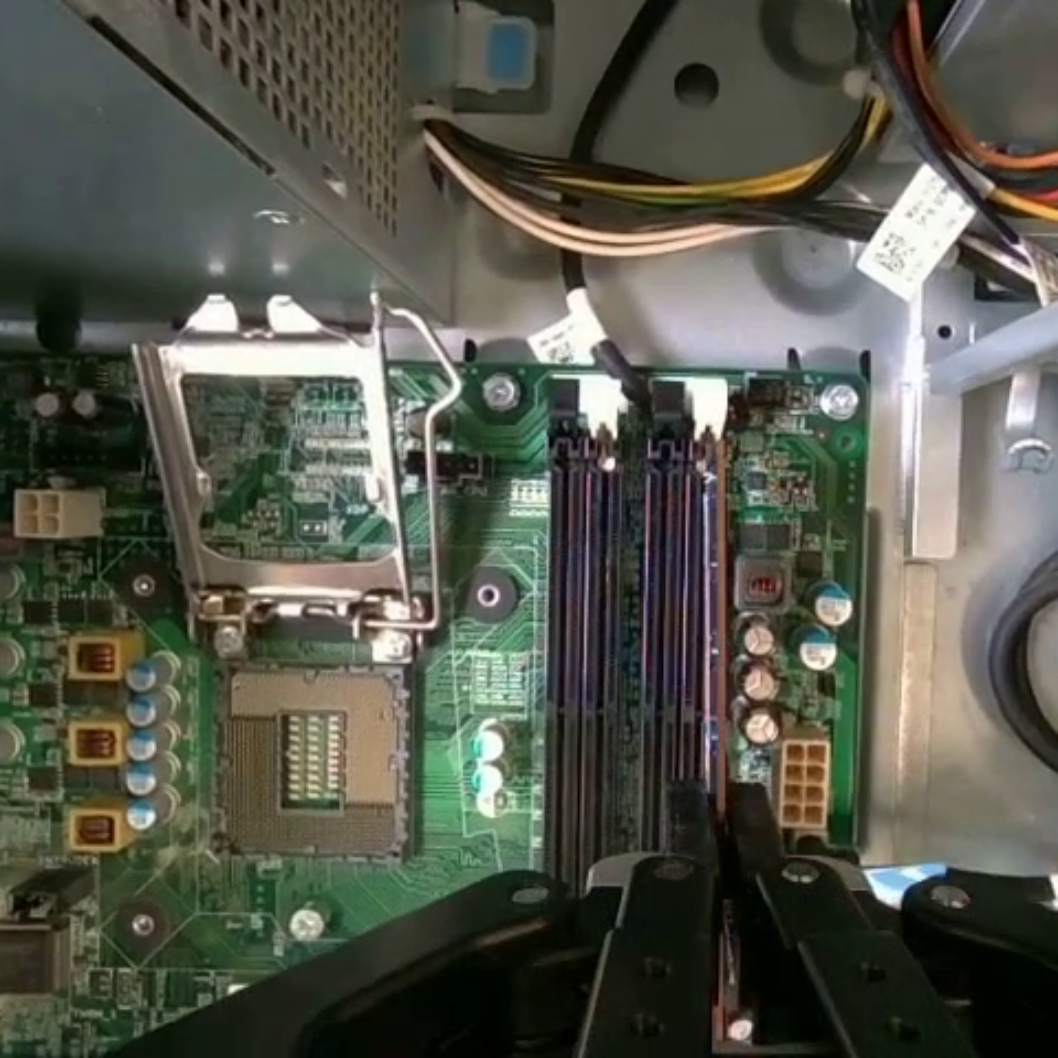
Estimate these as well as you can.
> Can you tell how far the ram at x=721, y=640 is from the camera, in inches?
About 7.0 in.
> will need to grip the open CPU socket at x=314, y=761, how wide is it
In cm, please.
roughly 4.1 cm
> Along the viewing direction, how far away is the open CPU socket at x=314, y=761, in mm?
The open CPU socket at x=314, y=761 sits about 189 mm away.
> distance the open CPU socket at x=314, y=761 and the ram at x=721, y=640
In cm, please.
~9.3 cm
